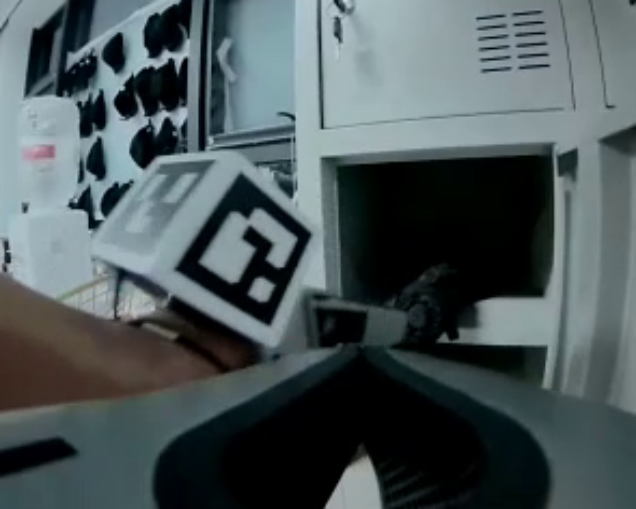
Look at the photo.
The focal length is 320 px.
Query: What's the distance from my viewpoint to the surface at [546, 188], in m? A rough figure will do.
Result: The camera is 0.39 metres from the surface at [546, 188].
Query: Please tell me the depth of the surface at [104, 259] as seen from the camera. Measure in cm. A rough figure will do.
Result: The camera is 14 centimetres from the surface at [104, 259].
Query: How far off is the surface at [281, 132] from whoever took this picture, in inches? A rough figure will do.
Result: I'd say 45 inches.
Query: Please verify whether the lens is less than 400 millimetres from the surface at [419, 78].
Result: Yep.
